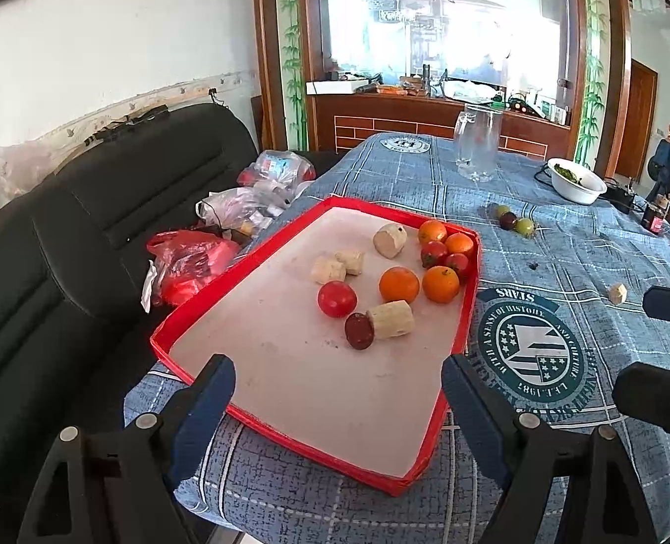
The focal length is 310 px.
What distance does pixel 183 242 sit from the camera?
68.9 cm

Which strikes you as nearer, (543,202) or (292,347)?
(292,347)

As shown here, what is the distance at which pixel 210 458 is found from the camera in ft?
0.523

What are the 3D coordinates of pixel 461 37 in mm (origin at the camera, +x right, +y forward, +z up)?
(582, 1017, 1094)

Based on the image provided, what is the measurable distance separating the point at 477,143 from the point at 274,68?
4.256 feet

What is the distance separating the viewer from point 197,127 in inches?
40.17

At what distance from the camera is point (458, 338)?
0.726 feet

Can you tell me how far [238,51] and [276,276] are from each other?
169.6 cm

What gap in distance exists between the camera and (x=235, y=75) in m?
1.398

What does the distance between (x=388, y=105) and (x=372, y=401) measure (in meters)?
1.274

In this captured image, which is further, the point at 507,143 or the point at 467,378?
the point at 507,143

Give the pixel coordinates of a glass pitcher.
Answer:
(476,144)

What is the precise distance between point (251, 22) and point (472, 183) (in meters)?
1.719

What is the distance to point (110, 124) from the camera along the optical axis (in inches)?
31.99

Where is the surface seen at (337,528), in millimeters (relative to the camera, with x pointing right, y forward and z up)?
(1, 131, -149)

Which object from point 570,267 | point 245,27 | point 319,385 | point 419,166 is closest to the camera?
point 319,385

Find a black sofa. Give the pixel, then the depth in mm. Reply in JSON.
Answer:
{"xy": [104, 228], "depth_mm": 685}

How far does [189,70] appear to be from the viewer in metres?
1.093

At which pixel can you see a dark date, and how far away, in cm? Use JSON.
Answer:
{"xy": [359, 331], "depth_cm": 22.8}

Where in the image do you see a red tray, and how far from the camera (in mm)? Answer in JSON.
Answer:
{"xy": [253, 257], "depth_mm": 293}

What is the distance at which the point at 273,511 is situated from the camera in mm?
138
